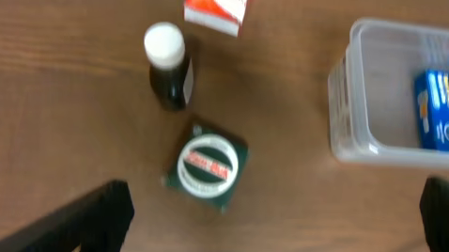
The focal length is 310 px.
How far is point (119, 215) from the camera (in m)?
0.088
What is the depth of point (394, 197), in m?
0.337
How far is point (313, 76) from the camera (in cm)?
37.7
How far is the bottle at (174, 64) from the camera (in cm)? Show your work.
Physical size ≈ 3.6 cm
Edges: (150, 69), (190, 62)
Apparent size = sqrt((190 - 150)^2 + (69 - 62)^2) = 41 px
Distance from the camera = focal length * physical size / apparent size = 310 * 3.6 / 41 = 27.2 cm
